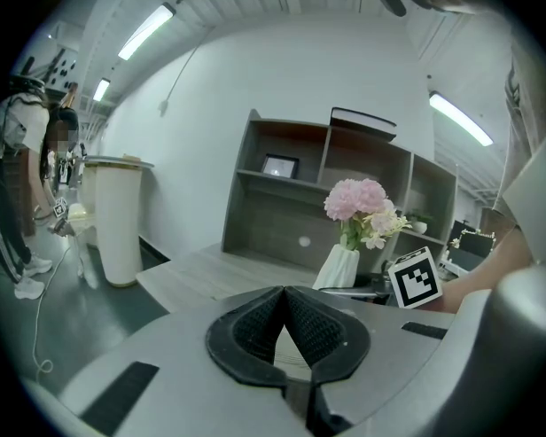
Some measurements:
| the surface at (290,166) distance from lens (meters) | 0.543 |
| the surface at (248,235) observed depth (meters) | 0.638 |
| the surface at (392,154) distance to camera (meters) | 0.368 |
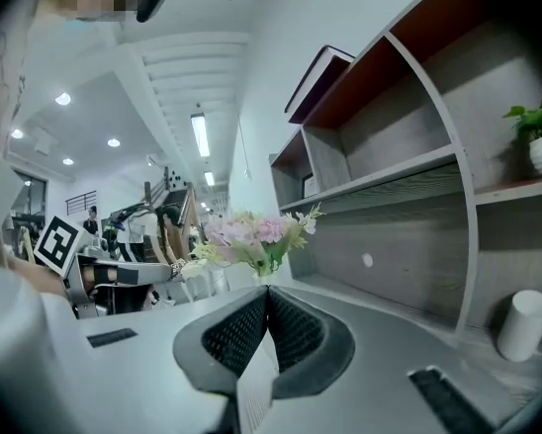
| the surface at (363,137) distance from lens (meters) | 0.344 |
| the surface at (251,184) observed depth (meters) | 1.745 |
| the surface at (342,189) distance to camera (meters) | 0.310 |
